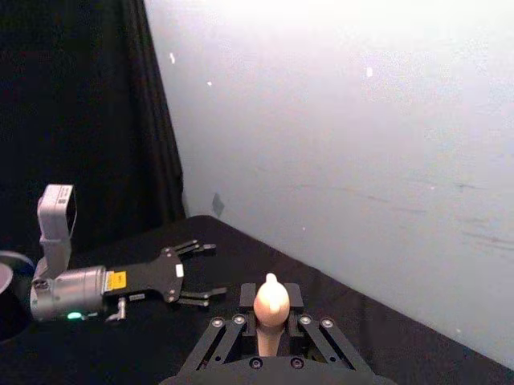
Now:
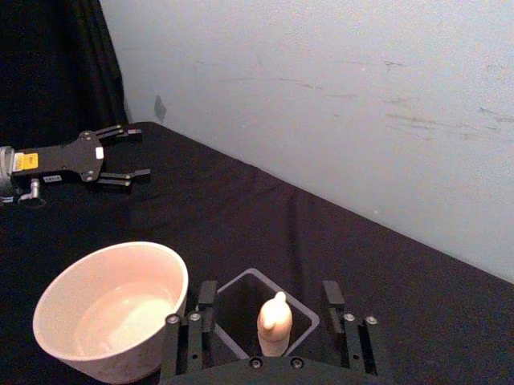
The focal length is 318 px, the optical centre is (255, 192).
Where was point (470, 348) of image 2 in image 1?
out of view
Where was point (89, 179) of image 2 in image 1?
[171, 299]
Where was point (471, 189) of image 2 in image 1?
out of view
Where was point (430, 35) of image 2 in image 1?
[504, 164]
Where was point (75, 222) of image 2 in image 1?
[144, 330]
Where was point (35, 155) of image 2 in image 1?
[124, 273]
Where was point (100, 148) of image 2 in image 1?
[180, 266]
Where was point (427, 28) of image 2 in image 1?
[501, 157]
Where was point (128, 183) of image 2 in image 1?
[206, 303]
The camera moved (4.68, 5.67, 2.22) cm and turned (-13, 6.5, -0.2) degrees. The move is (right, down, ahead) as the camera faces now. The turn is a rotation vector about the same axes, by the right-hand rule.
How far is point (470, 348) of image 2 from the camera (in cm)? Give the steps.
Same point in image 1: out of view, so can't triangulate
Estimated depth ≈ 29.7 cm
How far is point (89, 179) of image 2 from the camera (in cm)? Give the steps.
Same point in image 1: (171, 299)
Lens distortion: small
Without the rotation = (171, 299) rotated by (13, -6.5, 0.2) degrees = (136, 225)
Parallax in x = 136 - 89 = 47 px
Pixels from centre = 136 - 255 = -119 px
Depth = (focal length · move right - pixels from centre · move ahead) / parallax = (318 · 4.68 - (-119) · 2.22) / 47 = (1488.24 - (-264.18)) / 47 = 1752.42 / 47 = 37.3 cm
